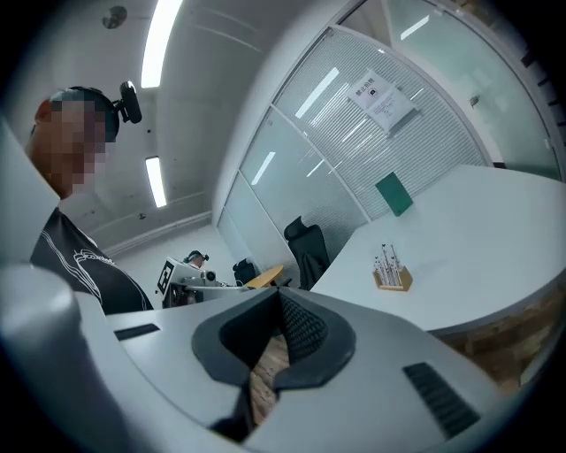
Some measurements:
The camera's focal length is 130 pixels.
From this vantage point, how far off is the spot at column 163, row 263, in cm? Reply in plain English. Relative to the camera, the spot at column 163, row 263 sits at a depth of 280.5 centimeters.
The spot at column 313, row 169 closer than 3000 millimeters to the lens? Yes
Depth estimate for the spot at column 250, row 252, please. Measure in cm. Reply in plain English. The estimated depth of the spot at column 250, row 252 from the camera is 279.4 centimeters.
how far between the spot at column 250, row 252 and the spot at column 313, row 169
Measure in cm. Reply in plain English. As the crow flies, the spot at column 250, row 252 to the spot at column 313, row 169 is 215.3 centimeters.
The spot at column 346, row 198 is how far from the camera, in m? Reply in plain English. The spot at column 346, row 198 has a depth from the camera of 1.154 meters.
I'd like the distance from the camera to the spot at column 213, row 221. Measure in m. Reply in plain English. Measured from the camera, the spot at column 213, row 221 is 3.782 meters away.
